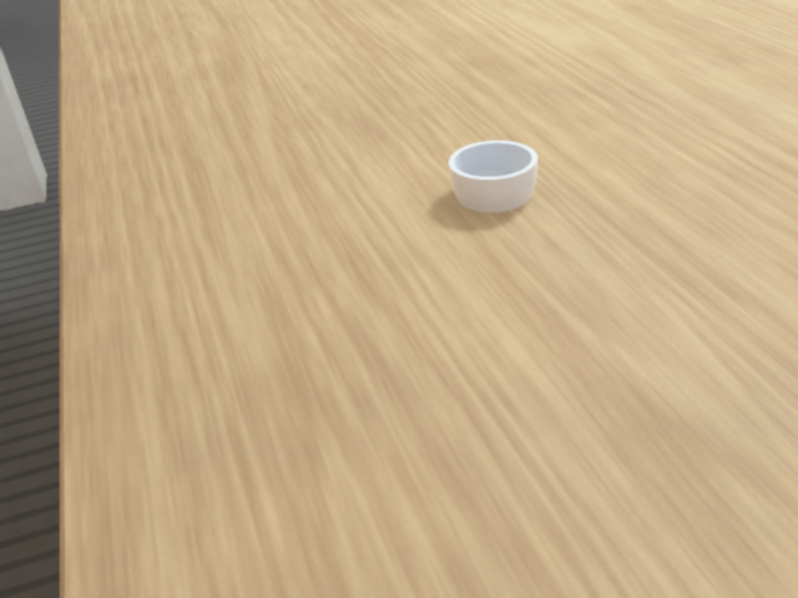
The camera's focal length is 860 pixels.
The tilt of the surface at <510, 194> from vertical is 8°.
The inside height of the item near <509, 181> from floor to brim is 13 mm.
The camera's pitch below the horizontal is 34°.
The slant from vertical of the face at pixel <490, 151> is 2°.
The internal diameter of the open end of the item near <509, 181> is 34 mm.
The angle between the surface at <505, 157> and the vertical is 5°.
